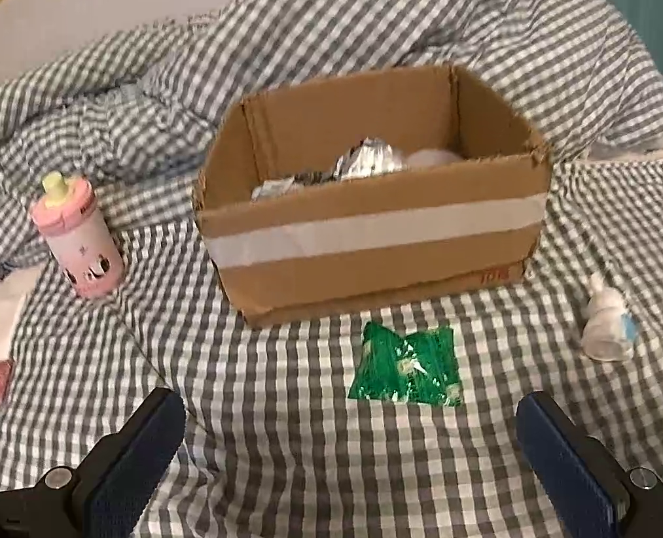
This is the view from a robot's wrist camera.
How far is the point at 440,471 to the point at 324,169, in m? About 0.366 metres
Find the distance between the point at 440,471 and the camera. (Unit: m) About 0.246 metres
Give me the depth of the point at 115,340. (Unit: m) About 0.364 metres
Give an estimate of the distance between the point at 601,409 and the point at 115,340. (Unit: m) About 0.448 metres
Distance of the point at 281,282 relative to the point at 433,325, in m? About 0.131 metres
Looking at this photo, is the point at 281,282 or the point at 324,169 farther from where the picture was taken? The point at 324,169
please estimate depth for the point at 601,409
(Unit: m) About 0.250 metres
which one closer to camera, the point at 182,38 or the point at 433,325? The point at 433,325
